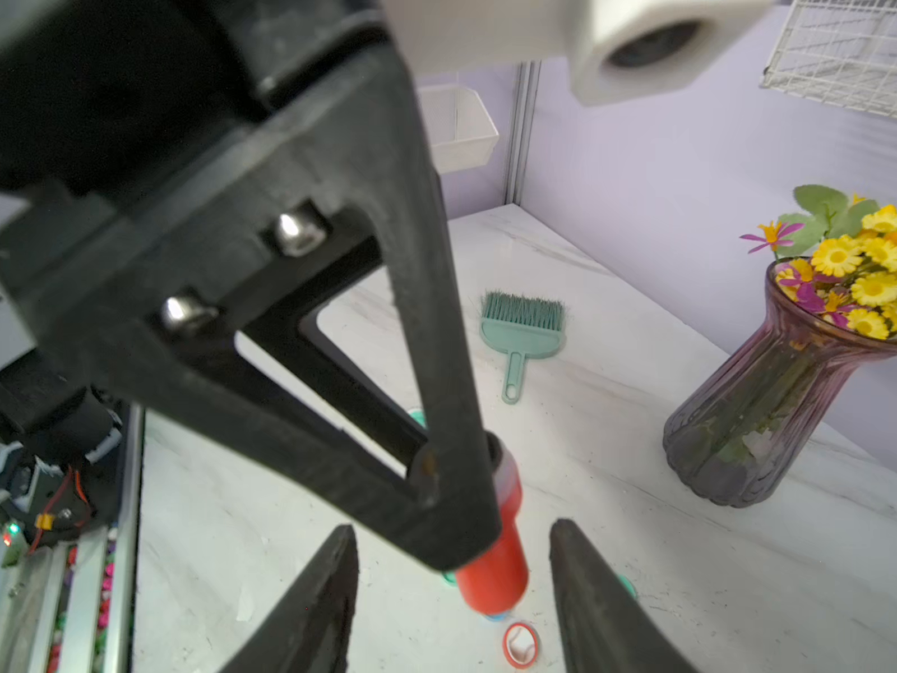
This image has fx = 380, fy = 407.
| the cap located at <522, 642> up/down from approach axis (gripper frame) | Down: 249 mm |
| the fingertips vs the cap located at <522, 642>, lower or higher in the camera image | Higher |
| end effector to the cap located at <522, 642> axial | 99 mm |
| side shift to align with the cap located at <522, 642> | Right: 54 mm |
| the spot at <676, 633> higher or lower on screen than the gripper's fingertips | Lower |
